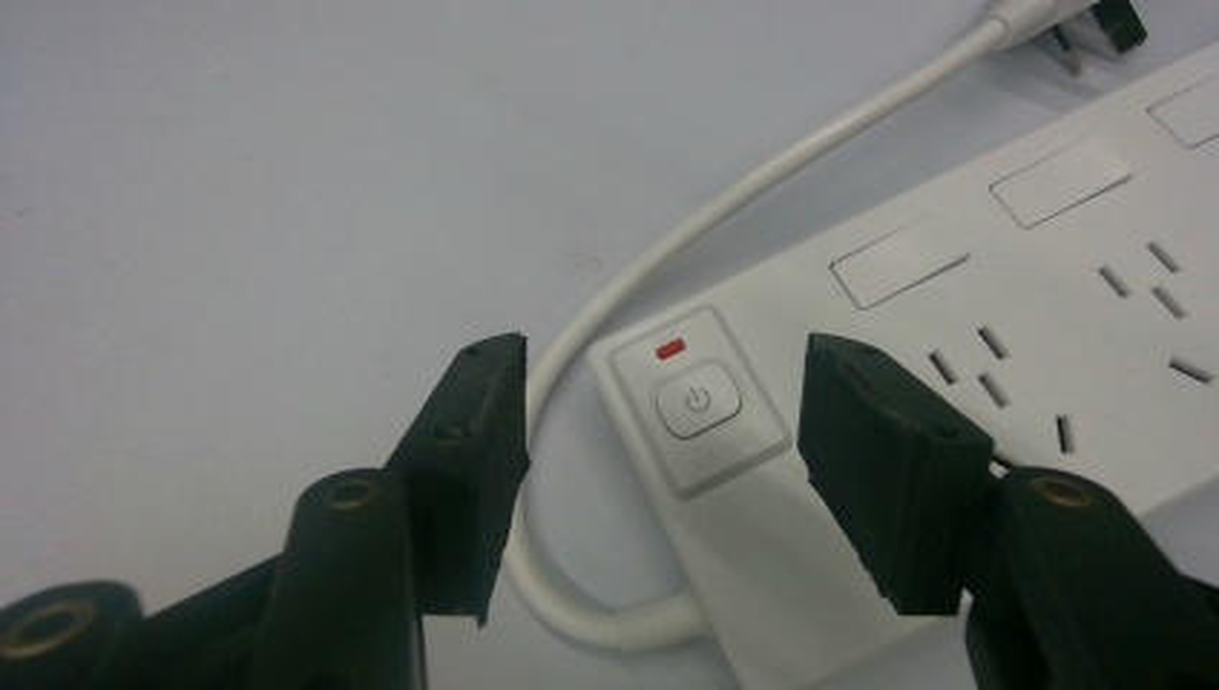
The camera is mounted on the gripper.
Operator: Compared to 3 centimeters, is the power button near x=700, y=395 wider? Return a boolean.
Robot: False
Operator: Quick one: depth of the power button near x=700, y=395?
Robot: ~14.0 centimeters
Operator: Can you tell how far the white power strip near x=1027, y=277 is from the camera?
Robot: ~14.1 centimeters
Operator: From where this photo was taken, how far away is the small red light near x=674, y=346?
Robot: ~14.5 centimeters
